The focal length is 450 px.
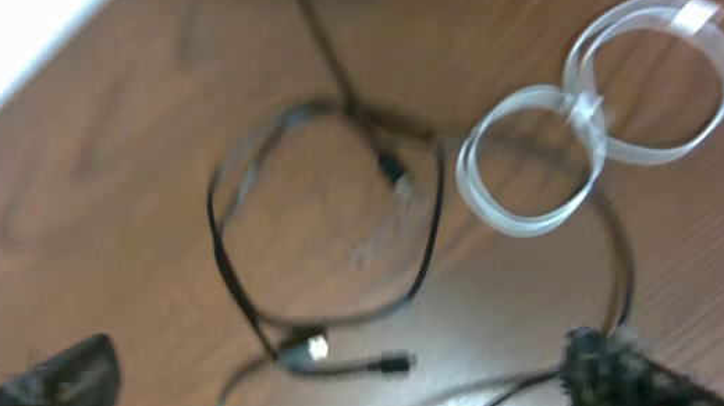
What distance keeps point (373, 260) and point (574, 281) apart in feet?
0.462

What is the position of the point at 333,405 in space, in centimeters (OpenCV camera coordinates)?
(-2.3, 15.9, 34.8)

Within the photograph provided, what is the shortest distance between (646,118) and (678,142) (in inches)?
0.99

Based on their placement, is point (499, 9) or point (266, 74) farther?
point (266, 74)

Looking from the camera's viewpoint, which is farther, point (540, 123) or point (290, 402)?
point (290, 402)

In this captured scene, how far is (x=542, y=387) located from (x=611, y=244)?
11.2 cm

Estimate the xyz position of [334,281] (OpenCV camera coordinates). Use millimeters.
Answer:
(-21, 61, 347)

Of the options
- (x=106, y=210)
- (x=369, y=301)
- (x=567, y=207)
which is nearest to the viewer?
(x=567, y=207)

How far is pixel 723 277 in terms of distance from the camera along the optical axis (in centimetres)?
30.7

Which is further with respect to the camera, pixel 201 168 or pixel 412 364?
pixel 201 168

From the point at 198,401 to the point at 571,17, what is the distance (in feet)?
1.344

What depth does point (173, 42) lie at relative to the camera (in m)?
0.369

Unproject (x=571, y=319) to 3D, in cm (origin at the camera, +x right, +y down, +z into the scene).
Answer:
(14.6, 8.1, 32.1)

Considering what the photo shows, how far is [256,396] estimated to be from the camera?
35.7cm

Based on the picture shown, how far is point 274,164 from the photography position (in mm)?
356

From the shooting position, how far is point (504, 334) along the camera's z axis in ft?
1.077

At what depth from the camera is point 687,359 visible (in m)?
0.310

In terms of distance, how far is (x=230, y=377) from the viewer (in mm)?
361

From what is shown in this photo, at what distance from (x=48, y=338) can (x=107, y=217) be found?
0.423 feet

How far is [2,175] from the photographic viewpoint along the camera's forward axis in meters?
0.394

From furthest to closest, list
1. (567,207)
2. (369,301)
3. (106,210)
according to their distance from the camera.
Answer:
(106,210), (369,301), (567,207)

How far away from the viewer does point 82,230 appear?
1.252 ft

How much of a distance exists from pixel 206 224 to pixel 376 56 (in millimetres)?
189
